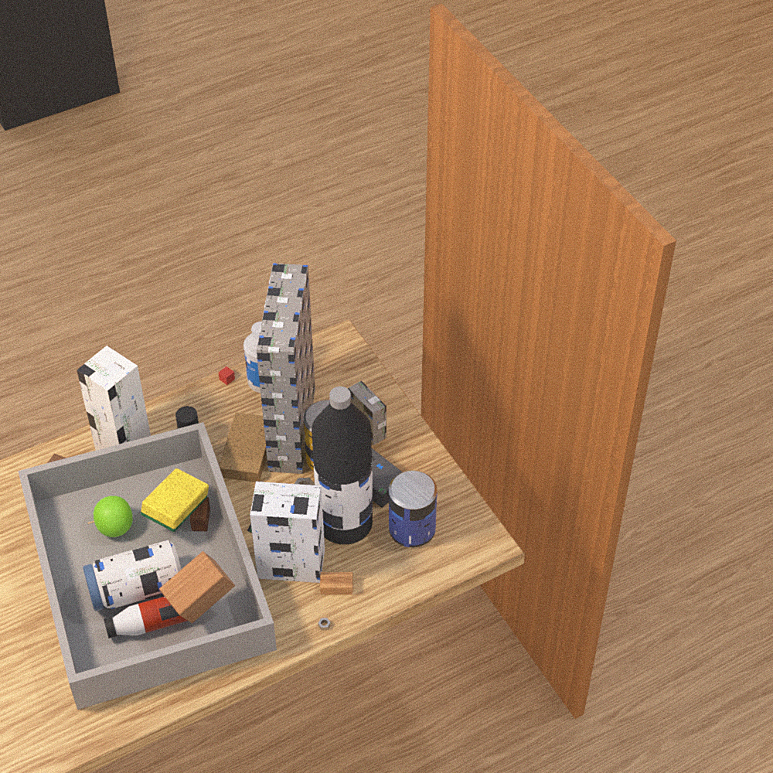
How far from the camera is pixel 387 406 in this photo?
100.94 inches

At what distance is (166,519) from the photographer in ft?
7.61

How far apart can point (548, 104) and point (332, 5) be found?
2.466ft

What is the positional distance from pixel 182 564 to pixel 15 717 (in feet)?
1.12

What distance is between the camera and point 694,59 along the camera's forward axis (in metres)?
4.25

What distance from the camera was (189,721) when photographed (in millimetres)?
2200

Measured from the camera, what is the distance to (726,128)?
405.7 centimetres

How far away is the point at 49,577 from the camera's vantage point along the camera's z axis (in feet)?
7.38

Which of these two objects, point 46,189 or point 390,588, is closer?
point 390,588

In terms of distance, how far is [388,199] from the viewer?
3.88m

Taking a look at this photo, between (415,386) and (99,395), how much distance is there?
1219mm

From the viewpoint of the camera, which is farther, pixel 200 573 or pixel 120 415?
pixel 120 415

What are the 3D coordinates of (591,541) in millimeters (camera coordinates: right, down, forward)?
(341, 258, 2522)

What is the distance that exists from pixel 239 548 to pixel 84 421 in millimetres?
1211

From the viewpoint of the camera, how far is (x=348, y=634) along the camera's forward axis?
2.27 meters

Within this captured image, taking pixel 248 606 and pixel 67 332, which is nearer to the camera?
pixel 248 606

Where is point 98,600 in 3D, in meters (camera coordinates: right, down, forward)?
(-0.427, 0.317, 2.250)
